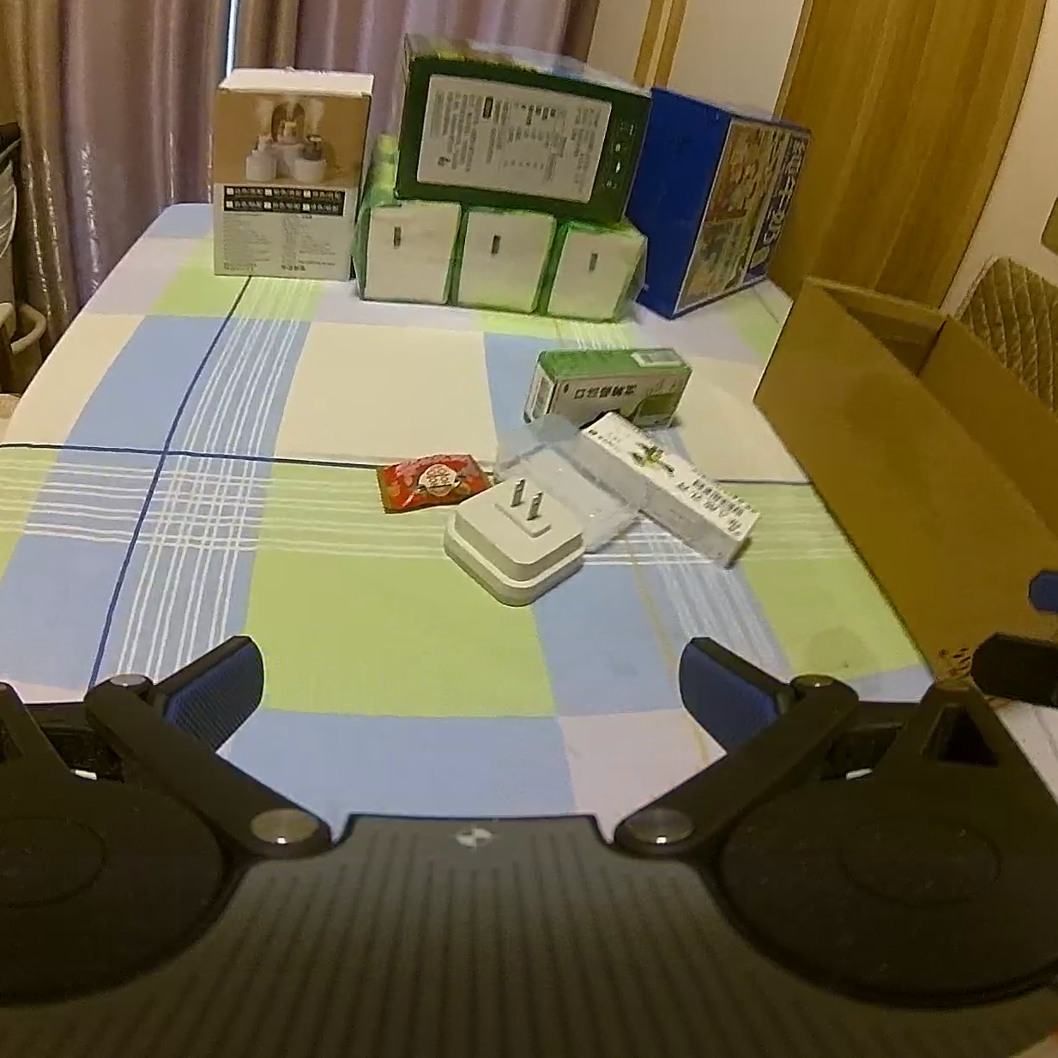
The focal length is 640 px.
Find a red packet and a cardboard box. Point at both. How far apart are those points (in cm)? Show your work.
Red packet: pixel (444, 479), depth ≈ 38.7 cm
Cardboard box: pixel (959, 486), depth ≈ 31.5 cm
Gap across the image ≈ 31.9 cm
Depth gap = 38.7 - 31.5 = 7.2 cm
Total distance = sqrt(gap across the image^2 + depth gap^2) = sqrt(31.9^2 + 7.2^2) = 32.7 cm
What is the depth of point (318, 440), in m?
0.413
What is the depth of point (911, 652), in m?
0.347
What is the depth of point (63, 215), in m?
1.272
